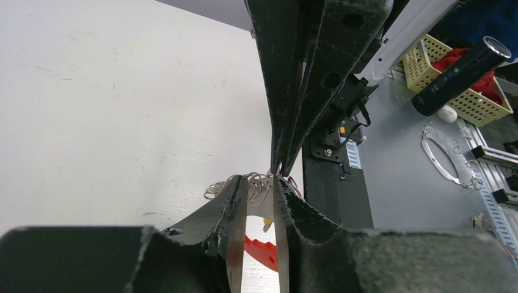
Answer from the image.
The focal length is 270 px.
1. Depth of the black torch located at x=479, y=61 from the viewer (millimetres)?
592 millimetres
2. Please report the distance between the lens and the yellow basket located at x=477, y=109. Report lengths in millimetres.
755 millimetres
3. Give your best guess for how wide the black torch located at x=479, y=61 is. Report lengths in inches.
2.7 inches
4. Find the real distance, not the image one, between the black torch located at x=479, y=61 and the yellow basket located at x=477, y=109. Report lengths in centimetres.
22.4 centimetres
